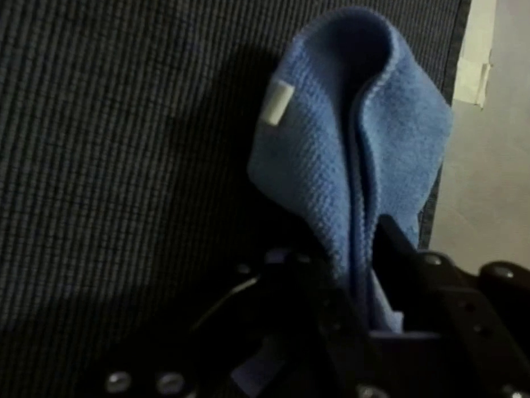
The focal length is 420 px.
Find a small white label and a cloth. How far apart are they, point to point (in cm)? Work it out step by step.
Small white label: pixel (274, 109), depth ≈ 14.2 cm
Cloth: pixel (344, 162), depth ≈ 14.0 cm
Difference in the image plane ≈ 3.0 cm
Depth difference = 14.2 − 14.0 = 0.2 cm
Straight-line distance = √(difference in the image plane² + depth difference²) = √(3.0² + 0.2²) = 3.0 cm
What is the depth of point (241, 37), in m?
0.160
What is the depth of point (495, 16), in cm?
24.4
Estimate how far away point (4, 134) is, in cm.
12.6
